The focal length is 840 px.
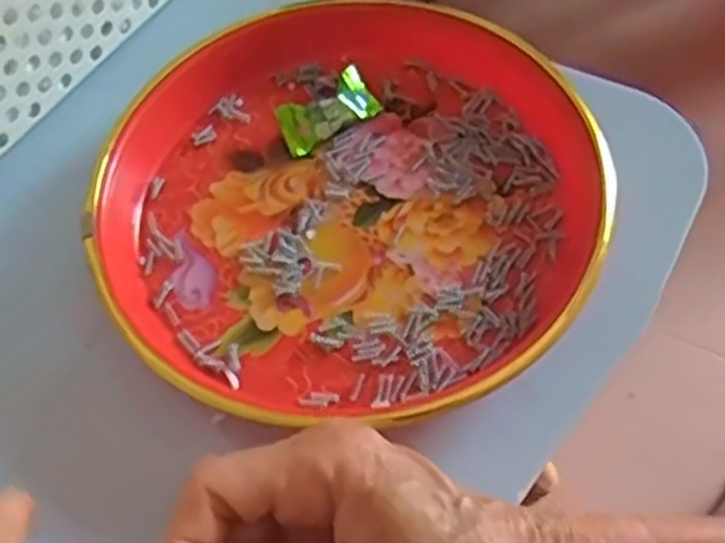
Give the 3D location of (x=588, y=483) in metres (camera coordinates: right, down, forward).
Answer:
(0.279, 0.263, 1.036)

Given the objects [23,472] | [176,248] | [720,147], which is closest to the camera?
[23,472]

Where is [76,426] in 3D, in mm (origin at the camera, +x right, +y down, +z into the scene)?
(-121, 66, 351)

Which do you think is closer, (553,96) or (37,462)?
(37,462)

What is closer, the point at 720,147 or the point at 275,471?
the point at 275,471

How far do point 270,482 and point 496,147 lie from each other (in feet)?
0.676

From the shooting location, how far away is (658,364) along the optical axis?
3.654 feet

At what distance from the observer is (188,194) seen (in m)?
0.392

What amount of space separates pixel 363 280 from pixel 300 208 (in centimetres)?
4.7

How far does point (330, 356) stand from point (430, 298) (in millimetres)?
49

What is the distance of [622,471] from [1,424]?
867 millimetres

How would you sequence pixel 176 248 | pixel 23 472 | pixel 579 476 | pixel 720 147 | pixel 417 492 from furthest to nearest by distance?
1. pixel 720 147
2. pixel 579 476
3. pixel 176 248
4. pixel 23 472
5. pixel 417 492

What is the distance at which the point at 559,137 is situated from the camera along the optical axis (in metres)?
0.382

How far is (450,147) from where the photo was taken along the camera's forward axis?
0.394 m

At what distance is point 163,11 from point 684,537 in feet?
1.218

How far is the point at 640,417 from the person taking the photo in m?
1.085

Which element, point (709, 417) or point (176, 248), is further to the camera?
point (709, 417)

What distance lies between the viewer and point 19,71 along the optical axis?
0.394 metres

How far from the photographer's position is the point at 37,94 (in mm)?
410

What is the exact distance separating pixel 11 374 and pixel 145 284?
0.221 ft

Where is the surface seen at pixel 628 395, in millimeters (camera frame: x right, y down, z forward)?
(348, 162, 1099)

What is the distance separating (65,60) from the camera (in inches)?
16.38

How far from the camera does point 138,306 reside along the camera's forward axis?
0.357 metres
